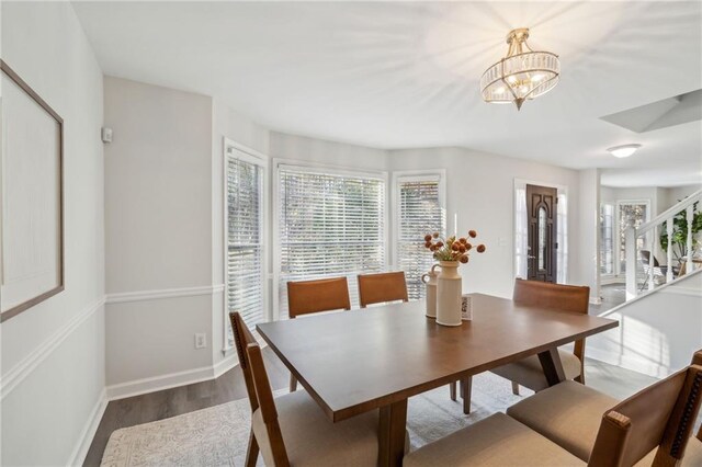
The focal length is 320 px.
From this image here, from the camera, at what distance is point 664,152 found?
457cm

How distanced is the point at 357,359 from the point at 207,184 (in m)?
2.07

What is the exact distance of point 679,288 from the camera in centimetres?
276

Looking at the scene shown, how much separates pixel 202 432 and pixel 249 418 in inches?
11.6

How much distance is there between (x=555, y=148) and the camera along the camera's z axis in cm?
432

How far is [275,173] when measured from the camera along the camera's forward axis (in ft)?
11.7

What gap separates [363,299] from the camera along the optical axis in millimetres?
2463

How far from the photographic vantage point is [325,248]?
3.91 meters

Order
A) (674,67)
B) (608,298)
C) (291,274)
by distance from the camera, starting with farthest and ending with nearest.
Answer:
(608,298) → (291,274) → (674,67)

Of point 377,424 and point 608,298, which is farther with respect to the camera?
point 608,298

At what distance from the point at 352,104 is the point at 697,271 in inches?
129

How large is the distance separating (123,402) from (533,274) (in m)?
5.44

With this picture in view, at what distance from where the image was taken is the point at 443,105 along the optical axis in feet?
9.36

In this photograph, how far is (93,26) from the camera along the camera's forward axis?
5.93 feet

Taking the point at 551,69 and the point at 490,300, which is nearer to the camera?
the point at 551,69

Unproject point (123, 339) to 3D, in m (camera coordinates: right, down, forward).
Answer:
(-1.73, 0.80, 2.40)

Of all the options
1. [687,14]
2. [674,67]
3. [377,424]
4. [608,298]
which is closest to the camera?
[377,424]

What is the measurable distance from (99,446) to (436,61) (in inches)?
125

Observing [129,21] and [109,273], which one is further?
[109,273]

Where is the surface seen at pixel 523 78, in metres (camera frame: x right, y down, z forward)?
(0.98, -0.88, 1.79)

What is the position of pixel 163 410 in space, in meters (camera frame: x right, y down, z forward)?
(-1.33, 1.26, 2.24)

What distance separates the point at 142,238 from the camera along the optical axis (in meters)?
2.44

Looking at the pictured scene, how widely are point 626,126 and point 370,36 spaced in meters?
3.28
